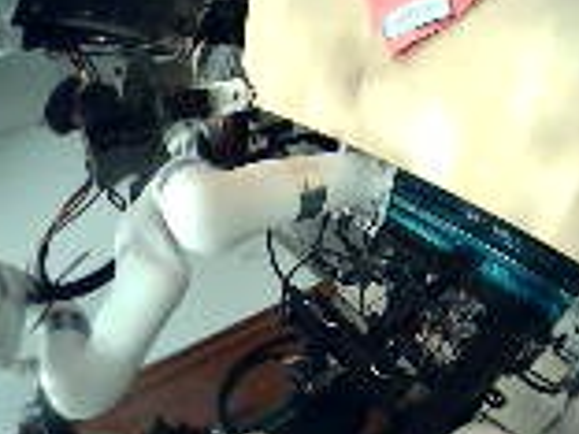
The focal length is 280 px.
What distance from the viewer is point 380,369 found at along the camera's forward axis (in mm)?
196

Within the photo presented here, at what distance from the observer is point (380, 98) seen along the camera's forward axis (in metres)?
0.367

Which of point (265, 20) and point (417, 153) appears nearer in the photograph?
point (417, 153)

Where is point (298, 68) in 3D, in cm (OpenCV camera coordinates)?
(0.5, -28.1, 50.8)

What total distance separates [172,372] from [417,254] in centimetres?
144.4

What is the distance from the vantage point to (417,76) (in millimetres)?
306

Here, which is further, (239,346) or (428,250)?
(239,346)

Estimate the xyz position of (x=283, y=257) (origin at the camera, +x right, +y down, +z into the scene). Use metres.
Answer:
(-0.050, 0.306, 2.145)

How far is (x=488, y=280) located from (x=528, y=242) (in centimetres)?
8.7

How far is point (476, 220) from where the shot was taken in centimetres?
32.7

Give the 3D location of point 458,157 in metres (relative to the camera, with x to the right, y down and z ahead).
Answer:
(0.193, -0.074, 0.286)

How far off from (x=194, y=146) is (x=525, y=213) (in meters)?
1.390

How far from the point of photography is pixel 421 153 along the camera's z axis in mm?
332

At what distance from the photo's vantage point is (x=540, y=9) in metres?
0.161

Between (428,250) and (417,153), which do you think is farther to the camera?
(428,250)

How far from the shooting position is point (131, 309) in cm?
29.7

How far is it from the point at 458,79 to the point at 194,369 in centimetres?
163.0

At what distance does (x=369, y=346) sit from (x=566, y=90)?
0.309 meters

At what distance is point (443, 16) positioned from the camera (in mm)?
240

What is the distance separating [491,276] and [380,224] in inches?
8.40

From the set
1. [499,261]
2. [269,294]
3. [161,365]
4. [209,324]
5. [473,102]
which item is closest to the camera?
[473,102]

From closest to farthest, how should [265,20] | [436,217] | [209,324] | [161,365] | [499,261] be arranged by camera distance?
1. [499,261]
2. [436,217]
3. [265,20]
4. [161,365]
5. [209,324]

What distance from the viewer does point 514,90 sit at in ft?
0.692
